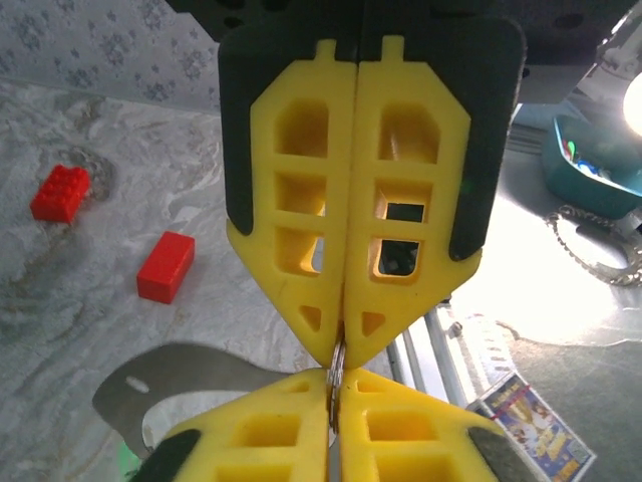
farther from camera: the spot at (153,447) or the spot at (299,288)? That would be the spot at (153,447).
farther from camera: the spot at (404,188) or the spot at (48,386)? That would be the spot at (48,386).
farther from camera: the spot at (163,326) or the spot at (482,347)? That would be the spot at (482,347).
how far away is the spot at (512,80) from the camera in this shot It's roughly 6.1 cm from the lens.
